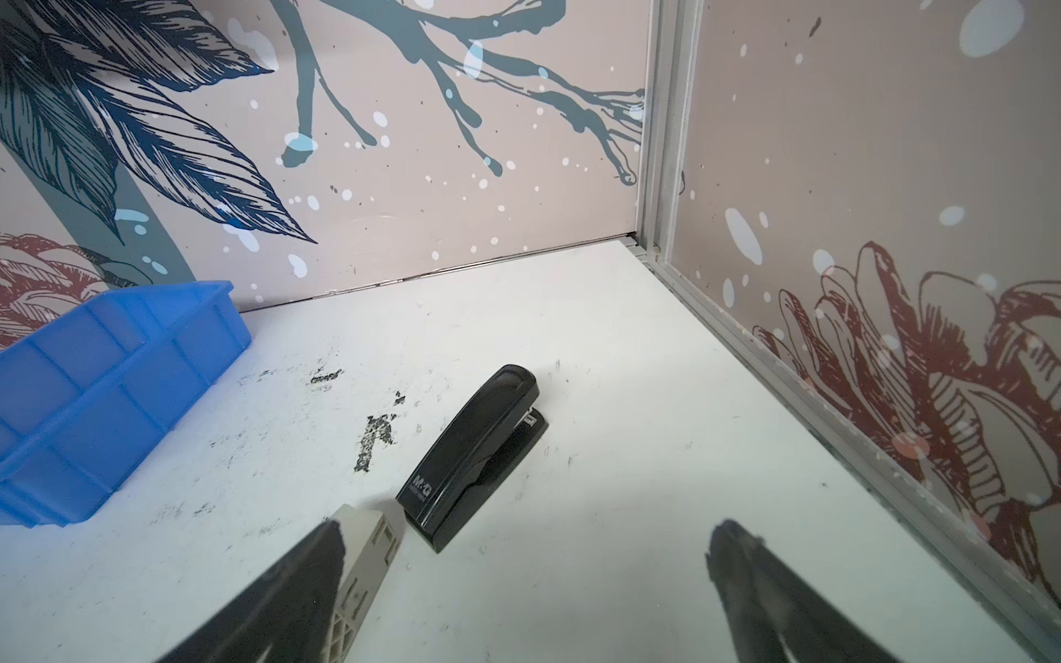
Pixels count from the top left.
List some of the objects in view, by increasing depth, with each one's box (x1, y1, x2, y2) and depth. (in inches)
beige plastic object: [321, 504, 400, 663], 7.2 in
black stapler: [396, 365, 548, 552], 8.4 in

